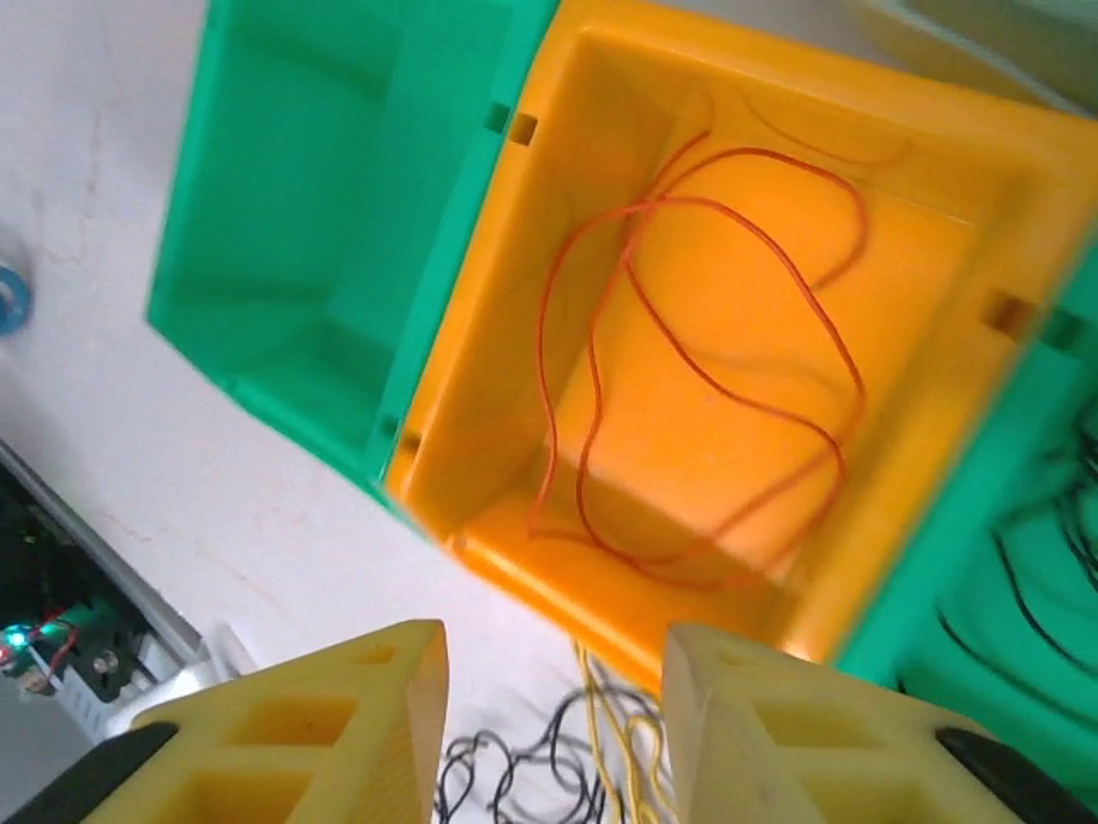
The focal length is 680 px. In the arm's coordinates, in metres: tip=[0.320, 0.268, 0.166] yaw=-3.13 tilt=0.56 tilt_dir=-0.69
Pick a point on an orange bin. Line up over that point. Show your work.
Orange bin: at (978, 184)
Where the gripper would land: (741, 468)
Gap right in the picture ≈ 0.056 m
Gap up in the picture ≈ 0.076 m
Picture right, in the arm's axes = (cos(yaw), sin(yaw)) = (cos(-3.13), sin(-3.13)) = (-1.000, -0.012)
Picture up, in the arm's axes = (-sin(yaw), cos(yaw)) = (0.012, -1.000)
Move = gap right × picture right + gap up × picture up = 0.056 × (-1.000, -0.012) + 0.076 × (0.012, -1.000) = (-0.055, -0.077) m
Target = tip + move = (0.320, 0.268) + (-0.055, -0.077) = (0.265, 0.191) m
Length of the move = √((-0.055)² + (-0.077)²) = 0.095 m
Lined up to begin with (within 0.02 m)? 0.095 ≥ 0.02, so no
